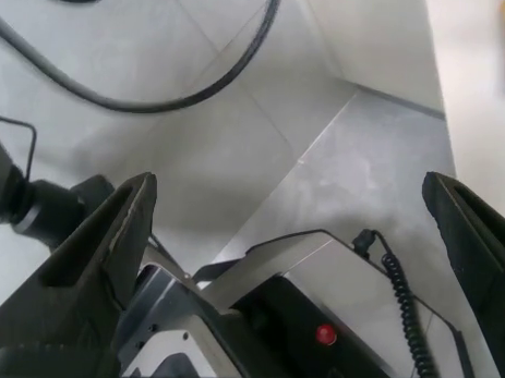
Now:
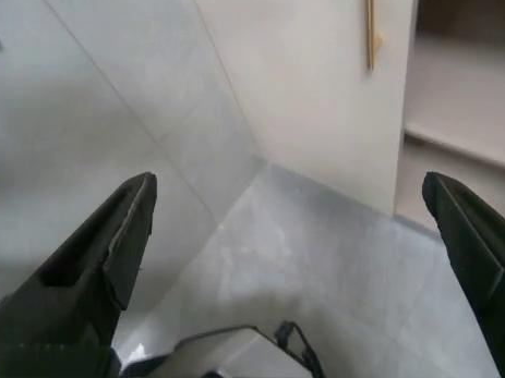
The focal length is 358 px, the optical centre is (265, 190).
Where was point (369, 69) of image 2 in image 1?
out of view
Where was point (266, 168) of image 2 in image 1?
[354, 95]
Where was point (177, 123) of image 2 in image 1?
[246, 29]
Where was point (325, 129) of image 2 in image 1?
[415, 8]
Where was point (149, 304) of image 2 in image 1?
[226, 233]
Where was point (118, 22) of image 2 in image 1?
out of view
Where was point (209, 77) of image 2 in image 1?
out of view
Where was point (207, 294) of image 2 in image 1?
[283, 227]
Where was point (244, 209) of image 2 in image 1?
[327, 141]
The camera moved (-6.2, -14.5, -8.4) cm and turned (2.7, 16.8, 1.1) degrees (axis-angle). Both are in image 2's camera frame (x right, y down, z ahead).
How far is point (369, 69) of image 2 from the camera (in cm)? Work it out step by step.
Match in image 1: out of view, so can't triangulate
Depth by eye: about 50.8 cm
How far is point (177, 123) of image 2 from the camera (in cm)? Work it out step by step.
Match in image 1: (246, 29)
Lens distortion: small
Without the rotation = (246, 29) rotated by (-2.7, -16.8, -1.1) degrees = (134, 41)
Shift in y = 41 - 123 = -82 px
Pixels from centre = 41 - 190 = -149 px
Depth = (focal length * move down - pixels from centre * move ahead) / shift = (358 * (-14.5) - (-149) * (-8.4)) / (-82) = (-5191 - 1251.6) / (-82) = -6442.6 / (-82) = 78.6 cm
